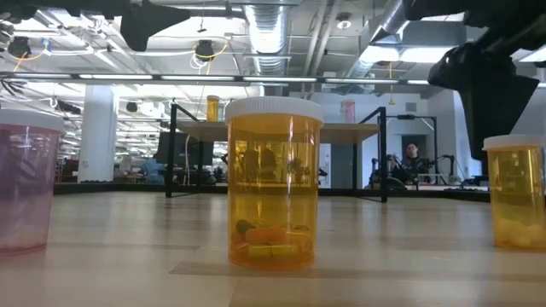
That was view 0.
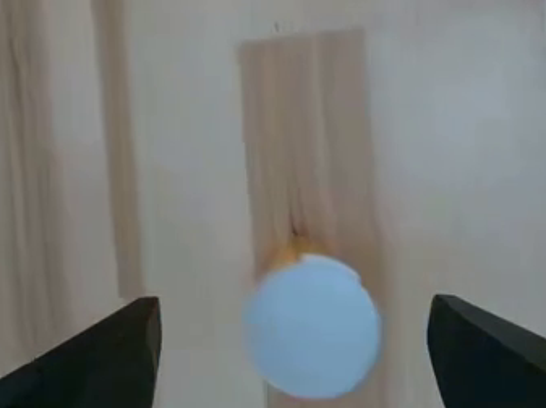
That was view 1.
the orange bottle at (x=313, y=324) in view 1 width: 3 centimeters
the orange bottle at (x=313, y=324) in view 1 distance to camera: 10 centimeters
